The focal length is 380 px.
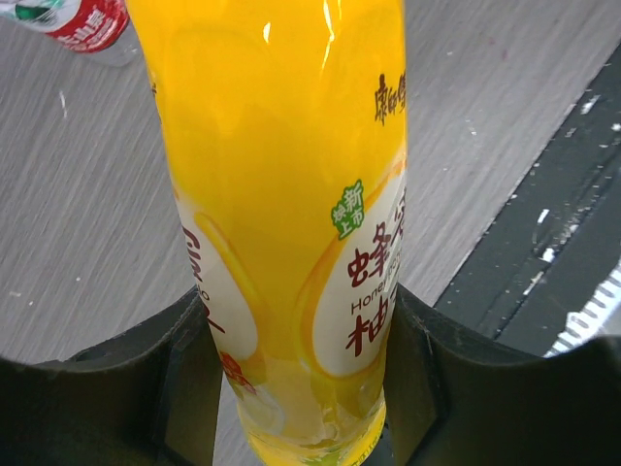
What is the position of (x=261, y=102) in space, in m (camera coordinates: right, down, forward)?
(-0.008, -0.020, 0.059)

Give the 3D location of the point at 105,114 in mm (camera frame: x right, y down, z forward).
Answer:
(-182, -107, 332)

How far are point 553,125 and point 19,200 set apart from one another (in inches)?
18.54

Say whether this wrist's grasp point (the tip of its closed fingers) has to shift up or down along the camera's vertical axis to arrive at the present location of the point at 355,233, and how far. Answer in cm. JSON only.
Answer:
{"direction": "up", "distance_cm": 1.9}

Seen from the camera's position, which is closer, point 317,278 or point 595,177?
point 317,278

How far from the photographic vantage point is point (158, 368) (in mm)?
75

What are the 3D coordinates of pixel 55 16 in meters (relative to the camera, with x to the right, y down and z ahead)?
(-0.156, -0.133, 0.230)

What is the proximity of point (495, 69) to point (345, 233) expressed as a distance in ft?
0.993

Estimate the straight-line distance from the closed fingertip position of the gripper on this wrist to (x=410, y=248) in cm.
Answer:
19.8

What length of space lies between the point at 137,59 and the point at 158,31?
1.044 feet

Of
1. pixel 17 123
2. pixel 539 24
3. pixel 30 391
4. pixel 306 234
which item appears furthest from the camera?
pixel 17 123

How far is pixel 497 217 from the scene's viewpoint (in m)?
0.318

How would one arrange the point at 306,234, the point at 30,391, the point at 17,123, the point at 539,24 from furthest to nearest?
the point at 17,123, the point at 539,24, the point at 306,234, the point at 30,391

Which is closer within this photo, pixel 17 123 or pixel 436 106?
pixel 436 106

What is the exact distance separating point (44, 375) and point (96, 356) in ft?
0.104

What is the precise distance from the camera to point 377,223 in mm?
76

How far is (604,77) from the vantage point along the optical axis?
29.8 cm

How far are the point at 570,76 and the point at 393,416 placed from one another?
31.8 centimetres

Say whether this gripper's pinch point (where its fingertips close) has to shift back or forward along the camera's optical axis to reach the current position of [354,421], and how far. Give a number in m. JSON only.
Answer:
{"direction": "back", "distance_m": 0.030}

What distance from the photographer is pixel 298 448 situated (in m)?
0.125

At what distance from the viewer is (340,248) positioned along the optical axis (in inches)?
2.89

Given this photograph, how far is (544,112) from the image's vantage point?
1.001ft

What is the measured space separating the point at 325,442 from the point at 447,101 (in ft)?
0.916

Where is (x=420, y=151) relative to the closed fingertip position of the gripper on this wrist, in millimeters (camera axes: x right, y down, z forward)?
(94, -87, 167)

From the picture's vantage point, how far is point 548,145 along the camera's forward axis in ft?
1.010

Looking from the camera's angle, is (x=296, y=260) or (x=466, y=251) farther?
(x=466, y=251)

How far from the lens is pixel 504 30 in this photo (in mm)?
300
